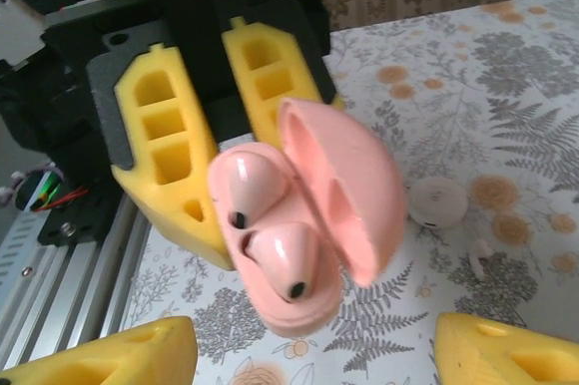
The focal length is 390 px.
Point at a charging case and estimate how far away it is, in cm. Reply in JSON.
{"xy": [345, 191], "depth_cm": 7.5}
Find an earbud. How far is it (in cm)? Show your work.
Pixel: (258, 183)
Opposite edges: (255, 153), (259, 216)
Span in the image = sqrt((259 - 255)^2 + (216 - 153)^2) = 63 px
True span ≈ 1.4 cm
Depth = focal length * true span / span in the image = 390 * 1.4 / 63 = 8.7 cm
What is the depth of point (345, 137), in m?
0.08
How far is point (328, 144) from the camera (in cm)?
8.0
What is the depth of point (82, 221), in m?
0.39
